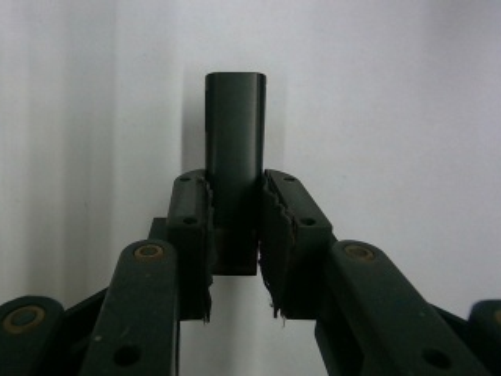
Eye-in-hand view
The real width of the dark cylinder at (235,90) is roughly 15 mm.
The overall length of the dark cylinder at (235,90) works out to 54 mm.
